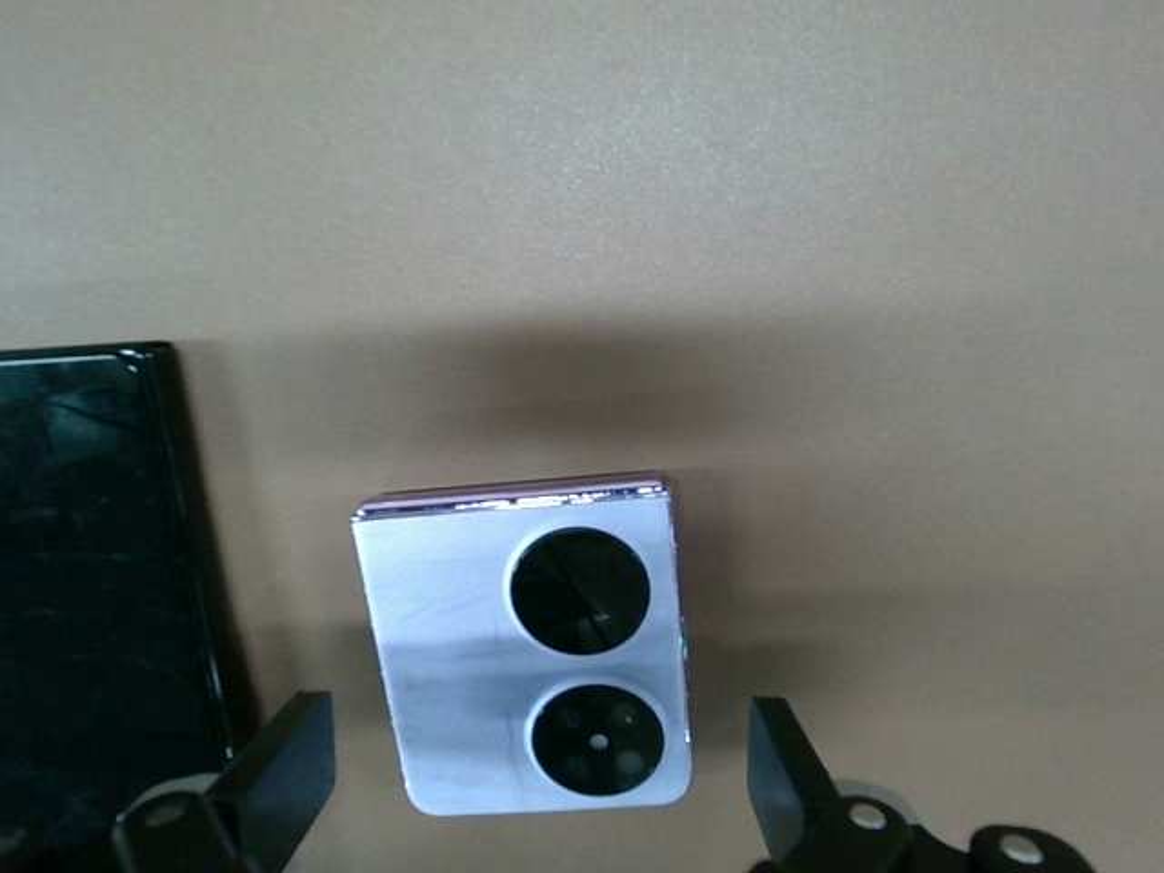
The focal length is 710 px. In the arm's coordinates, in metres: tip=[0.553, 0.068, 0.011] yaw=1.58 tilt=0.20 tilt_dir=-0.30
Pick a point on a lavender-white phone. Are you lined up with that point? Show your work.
Lavender-white phone: pixel (526, 662)
Where the gripper would land: (545, 699)
Gap right in the picture ~ -0.004 m
Gap up in the picture ~ 0.009 m
Picture right, in the arm's axes = (cos(yaw), sin(yaw)) = (cos(1.58), sin(1.58)) = (-0.009, 1.000)
Picture up, in the arm's axes = (-sin(yaw), cos(yaw)) = (-1.000, -0.009)
Move = gap right * picture right + gap up * picture up = -0.004 * (-0.009, 1.000) + 0.009 * (-1.000, -0.009) = (-0.009, -0.004) m
Goal = tip + move = (0.553, 0.068) + (-0.009, -0.004) = (0.544, 0.064) m
Length of the move = sqrt((-0.009)**2 + (-0.004)**2) = 0.010 m
Lined up (within 0.02 m)? 0.010 < 0.02, so yes
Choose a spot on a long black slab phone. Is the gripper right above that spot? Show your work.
Long black slab phone: pixel (102, 584)
Where the gripper would land: (545, 699)
Gap right in the picture ~ -0.109 m
Gap up in the picture ~ 0.026 m
Picture right, in the arm's axes = (cos(yaw), sin(yaw)) = (cos(1.58), sin(1.58)) = (-0.009, 1.000)
Picture up, in the arm's axes = (-sin(yaw), cos(yaw)) = (-1.000, -0.009)
Move = gap right * picture right + gap up * picture up = -0.109 * (-0.009, 1.000) + 0.026 * (-1.000, -0.009) = (-0.025, -0.109) m
Goal = tip + move = (0.553, 0.068) + (-0.025, -0.109) = (0.528, -0.041) m
Length of the move = sqrt((-0.025)**2 + (-0.109)**2) = 0.112 m
Lined up (within 0.02 m)? 0.112 >= 0.02, so no
